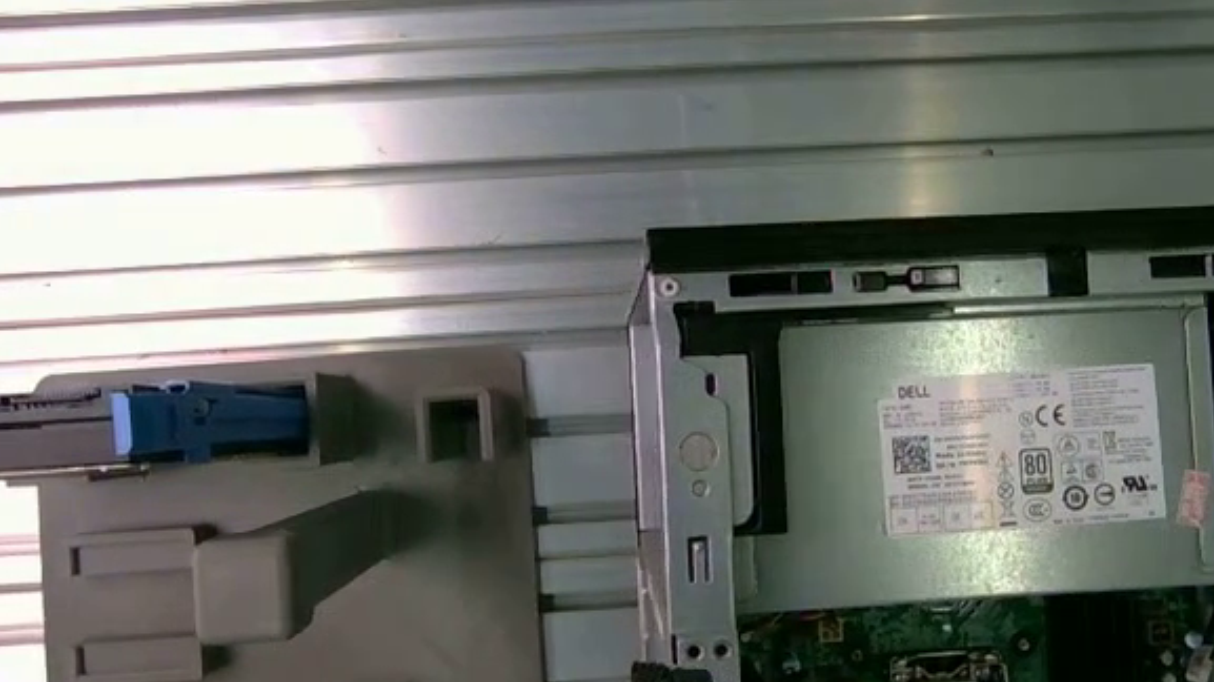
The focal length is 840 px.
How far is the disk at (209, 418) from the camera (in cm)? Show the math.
Physical size ≈ 2.4 cm
Edge pixels: (209, 383), (211, 460)
Size in pixels = √((211 − 209)² + (460 − 383)²) = 77 px
Distance from the camera = focal length × physical size ÷ size in pixels = 840 × 2.4 ÷ 77 = 26.2 cm
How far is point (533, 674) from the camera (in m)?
0.370
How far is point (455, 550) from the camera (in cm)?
37.1
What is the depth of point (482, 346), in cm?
37.6
